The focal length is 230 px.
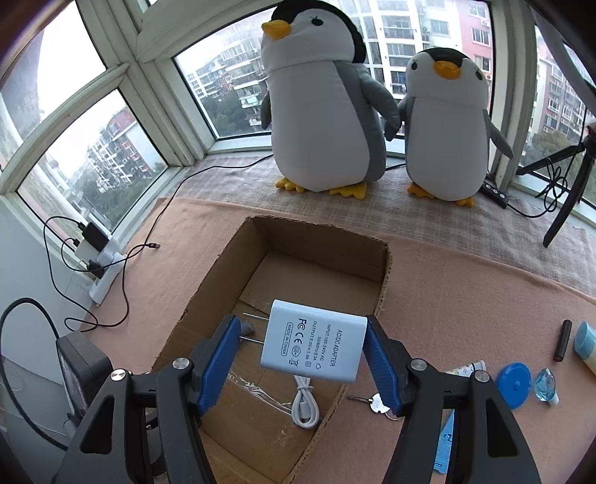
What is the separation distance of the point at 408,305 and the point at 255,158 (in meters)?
0.43

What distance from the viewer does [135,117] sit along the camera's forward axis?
1.336ft

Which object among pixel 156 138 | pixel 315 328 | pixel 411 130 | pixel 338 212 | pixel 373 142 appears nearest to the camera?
pixel 315 328

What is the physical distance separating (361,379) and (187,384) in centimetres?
17.6

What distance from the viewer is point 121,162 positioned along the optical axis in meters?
0.42

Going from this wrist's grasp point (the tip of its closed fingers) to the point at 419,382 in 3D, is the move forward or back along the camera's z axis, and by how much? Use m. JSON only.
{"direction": "back", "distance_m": 0.065}

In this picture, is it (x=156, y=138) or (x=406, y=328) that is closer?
(x=406, y=328)

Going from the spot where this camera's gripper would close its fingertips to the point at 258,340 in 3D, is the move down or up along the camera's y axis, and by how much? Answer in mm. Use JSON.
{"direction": "down", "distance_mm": 54}

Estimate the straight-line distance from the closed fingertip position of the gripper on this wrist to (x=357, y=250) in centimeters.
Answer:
11.6

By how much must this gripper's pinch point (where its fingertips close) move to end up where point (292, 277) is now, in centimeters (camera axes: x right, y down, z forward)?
(-1.0, -1.4, 14.3)

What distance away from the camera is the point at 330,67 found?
0.20 m

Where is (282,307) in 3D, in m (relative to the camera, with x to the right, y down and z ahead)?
(-0.007, 0.022, 0.101)

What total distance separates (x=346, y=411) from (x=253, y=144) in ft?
1.76

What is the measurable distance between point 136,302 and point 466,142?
552 millimetres

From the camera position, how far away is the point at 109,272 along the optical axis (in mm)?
378

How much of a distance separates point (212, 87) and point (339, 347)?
0.59 m

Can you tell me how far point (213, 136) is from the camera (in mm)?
545

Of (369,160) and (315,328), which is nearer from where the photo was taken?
(315,328)

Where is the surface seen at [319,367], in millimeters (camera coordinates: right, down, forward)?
(9, 47, 92)

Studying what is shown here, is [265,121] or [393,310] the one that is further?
[265,121]

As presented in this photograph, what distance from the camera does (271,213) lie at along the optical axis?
351 millimetres

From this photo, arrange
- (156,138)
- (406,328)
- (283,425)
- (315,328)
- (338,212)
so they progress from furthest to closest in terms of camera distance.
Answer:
(156,138), (338,212), (406,328), (283,425), (315,328)

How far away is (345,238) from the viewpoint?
21.7cm

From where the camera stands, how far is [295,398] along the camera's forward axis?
0.18 metres

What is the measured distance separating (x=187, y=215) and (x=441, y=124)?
1.496ft

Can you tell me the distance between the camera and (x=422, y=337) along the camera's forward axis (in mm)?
198

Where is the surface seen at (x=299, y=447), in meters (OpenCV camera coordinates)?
(0.000, 0.178, 0.163)
